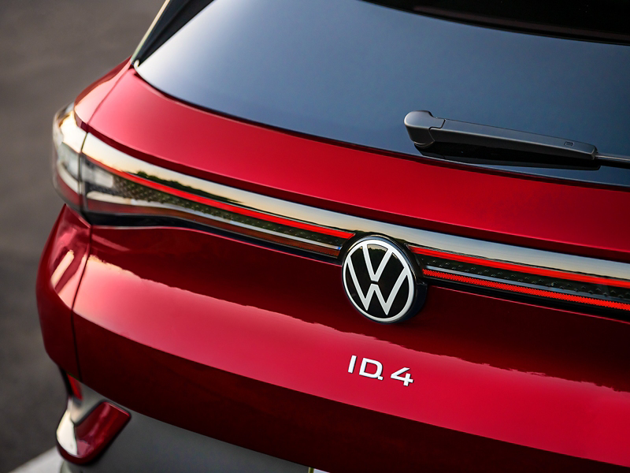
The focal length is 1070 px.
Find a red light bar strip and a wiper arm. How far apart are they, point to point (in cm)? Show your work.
Red light bar strip: pixel (227, 206), depth: about 165.1 cm
Wiper arm: pixel (491, 137), depth: about 153.4 cm
Gap in the image plane: about 40.0 cm
Depth gap = 165.1 - 153.4 = 11.7 cm
Straight-line distance = sqrt(gap in the image plane^2 + depth gap^2) = sqrt(40.0^2 + 11.7^2) = 41.7 cm
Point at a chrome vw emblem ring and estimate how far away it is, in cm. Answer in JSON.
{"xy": [382, 280], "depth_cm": 155.2}
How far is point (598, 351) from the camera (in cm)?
150.9
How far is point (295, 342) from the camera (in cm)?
164.2
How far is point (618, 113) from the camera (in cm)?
154.4
